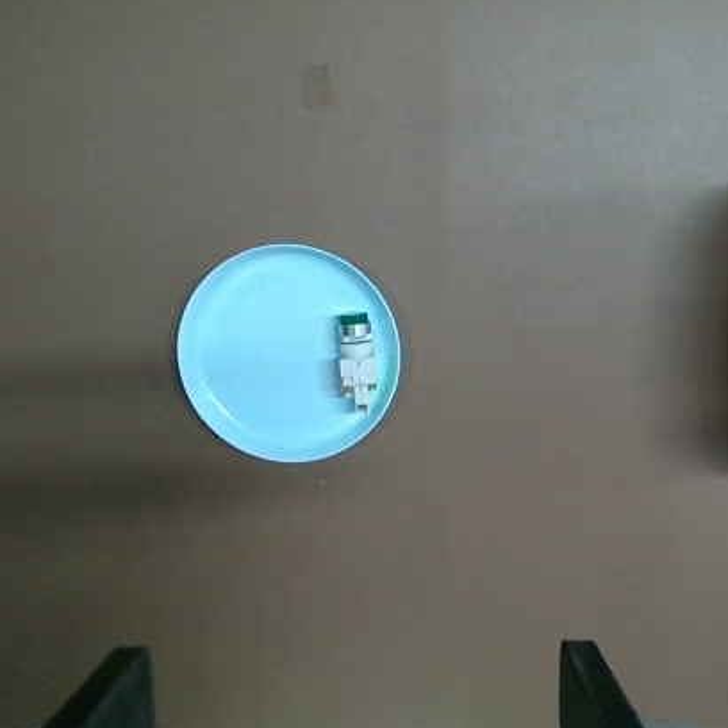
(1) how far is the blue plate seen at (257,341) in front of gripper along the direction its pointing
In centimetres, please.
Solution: ~42.7 centimeters
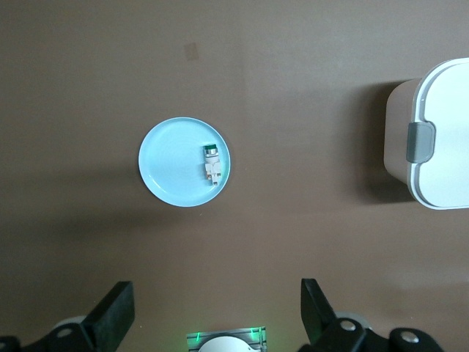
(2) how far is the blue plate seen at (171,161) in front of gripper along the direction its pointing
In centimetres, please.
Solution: ~42.7 centimeters
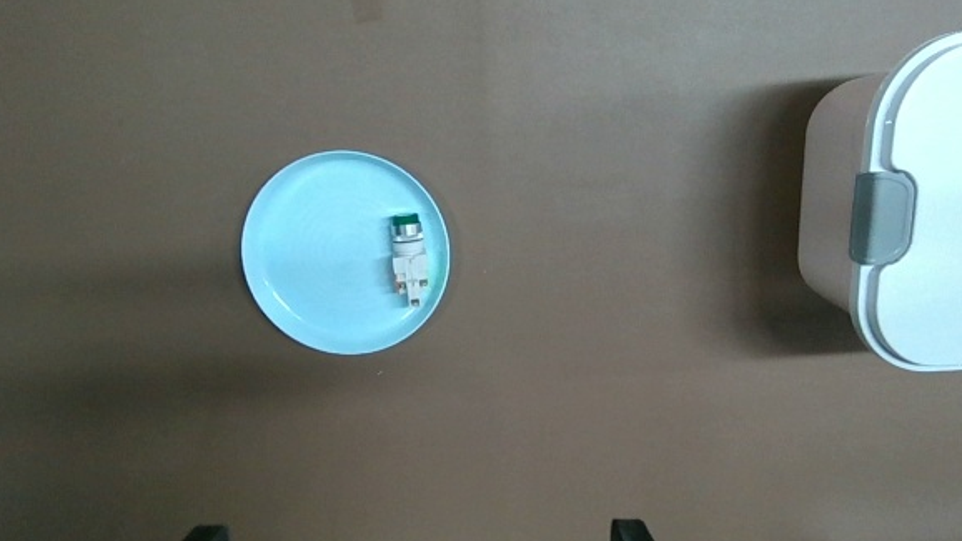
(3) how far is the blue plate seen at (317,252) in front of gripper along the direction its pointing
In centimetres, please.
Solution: ~42.7 centimeters
